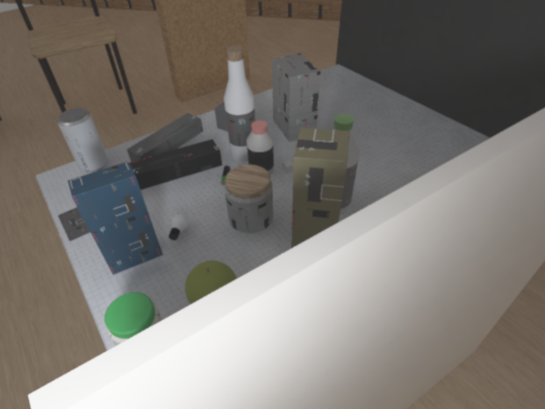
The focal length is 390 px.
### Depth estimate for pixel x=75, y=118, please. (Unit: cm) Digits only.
76.9

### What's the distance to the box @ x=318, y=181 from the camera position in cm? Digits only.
53.8

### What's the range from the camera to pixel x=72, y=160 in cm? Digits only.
205.8

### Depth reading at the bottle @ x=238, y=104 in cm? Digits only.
76.1

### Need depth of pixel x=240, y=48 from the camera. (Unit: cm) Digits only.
71.9

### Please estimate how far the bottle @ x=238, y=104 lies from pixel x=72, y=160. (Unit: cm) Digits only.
164.8

